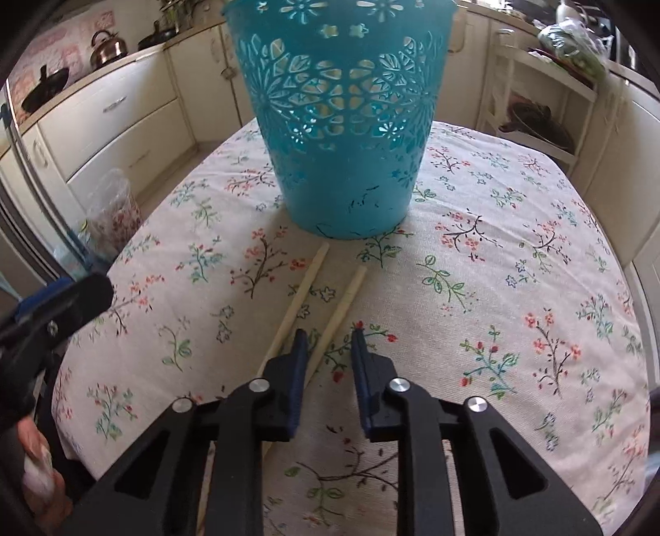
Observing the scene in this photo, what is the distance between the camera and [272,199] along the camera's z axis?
205 mm

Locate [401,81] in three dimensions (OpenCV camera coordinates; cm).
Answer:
(3.2, -8.7, 8.5)

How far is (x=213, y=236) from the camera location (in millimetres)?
184

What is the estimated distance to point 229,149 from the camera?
0.274 m

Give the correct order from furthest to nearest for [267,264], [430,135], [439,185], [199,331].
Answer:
[430,135] > [439,185] > [267,264] > [199,331]

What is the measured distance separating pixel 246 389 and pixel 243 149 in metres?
0.286

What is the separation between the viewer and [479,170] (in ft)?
0.734

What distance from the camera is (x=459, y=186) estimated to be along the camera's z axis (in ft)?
0.674

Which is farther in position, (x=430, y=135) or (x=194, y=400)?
(x=430, y=135)

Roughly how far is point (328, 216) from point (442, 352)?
104mm

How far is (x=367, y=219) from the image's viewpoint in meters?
0.158

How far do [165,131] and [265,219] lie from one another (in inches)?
52.75

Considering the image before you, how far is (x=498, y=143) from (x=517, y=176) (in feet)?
0.304

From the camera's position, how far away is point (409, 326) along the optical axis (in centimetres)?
13.1

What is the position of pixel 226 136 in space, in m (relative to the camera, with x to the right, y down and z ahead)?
(-0.563, -0.760, 1.147)

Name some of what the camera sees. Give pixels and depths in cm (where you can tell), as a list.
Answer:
- shelf rack (536, 103)
- teal cut-out bucket (338, 123): 10.1 cm
- floral tablecloth (515, 288): 13.9 cm

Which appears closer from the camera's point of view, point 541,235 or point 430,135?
point 541,235

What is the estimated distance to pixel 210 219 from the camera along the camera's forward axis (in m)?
0.197
